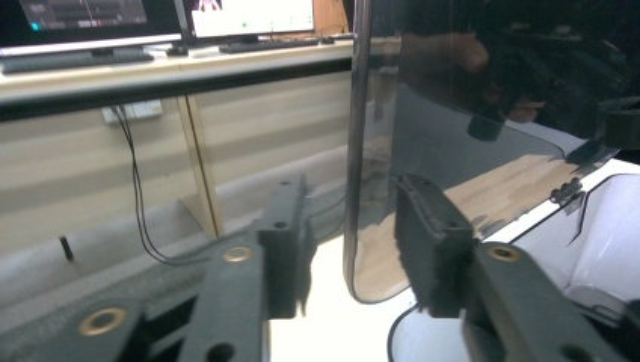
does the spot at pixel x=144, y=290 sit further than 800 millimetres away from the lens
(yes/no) yes
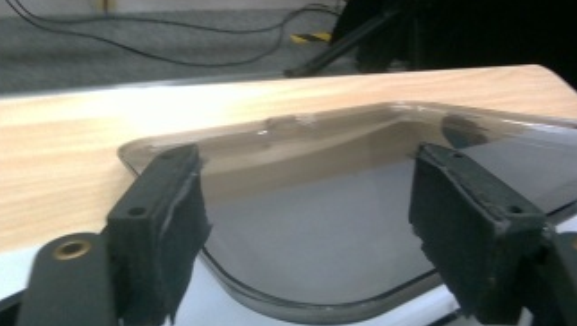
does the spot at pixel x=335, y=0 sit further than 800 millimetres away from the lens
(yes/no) yes
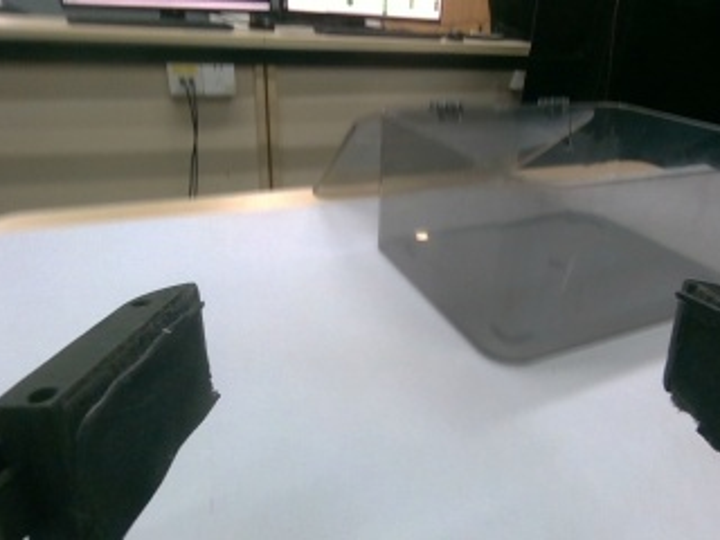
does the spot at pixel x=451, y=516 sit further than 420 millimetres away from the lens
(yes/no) no
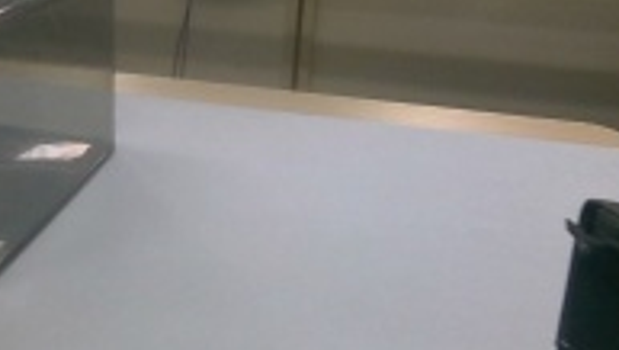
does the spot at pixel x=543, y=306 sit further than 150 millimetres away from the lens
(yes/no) yes
